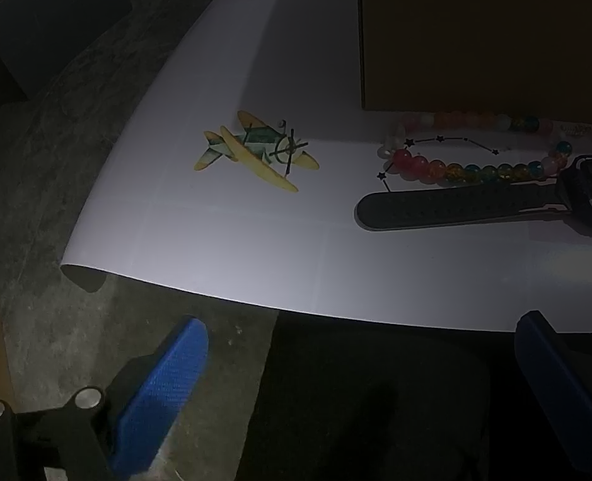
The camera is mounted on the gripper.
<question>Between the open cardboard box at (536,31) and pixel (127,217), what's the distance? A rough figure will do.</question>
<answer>23 centimetres</answer>
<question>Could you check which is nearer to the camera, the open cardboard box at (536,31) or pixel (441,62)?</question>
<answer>the open cardboard box at (536,31)</answer>
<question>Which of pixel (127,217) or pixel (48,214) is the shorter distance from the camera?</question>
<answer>pixel (127,217)</answer>
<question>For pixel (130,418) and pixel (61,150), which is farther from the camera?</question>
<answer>pixel (61,150)</answer>
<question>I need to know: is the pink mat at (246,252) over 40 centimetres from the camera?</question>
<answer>no</answer>
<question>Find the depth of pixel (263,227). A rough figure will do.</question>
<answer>19 centimetres</answer>
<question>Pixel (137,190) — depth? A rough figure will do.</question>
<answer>21 centimetres</answer>
